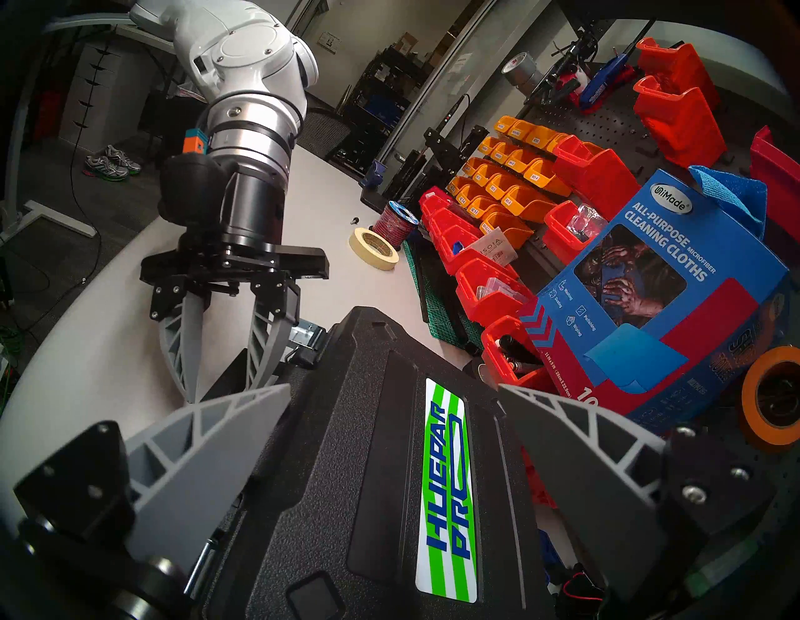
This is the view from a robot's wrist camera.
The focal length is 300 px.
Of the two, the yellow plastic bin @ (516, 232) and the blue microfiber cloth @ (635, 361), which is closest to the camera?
The blue microfiber cloth
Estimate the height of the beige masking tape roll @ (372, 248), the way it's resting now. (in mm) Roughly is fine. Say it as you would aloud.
Twenty-four millimetres
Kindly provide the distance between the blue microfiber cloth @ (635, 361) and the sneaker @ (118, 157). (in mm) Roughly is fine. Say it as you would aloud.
Two thousand five hundred forty millimetres
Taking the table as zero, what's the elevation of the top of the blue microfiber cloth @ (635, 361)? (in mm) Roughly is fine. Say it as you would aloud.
Two hundred sixty millimetres
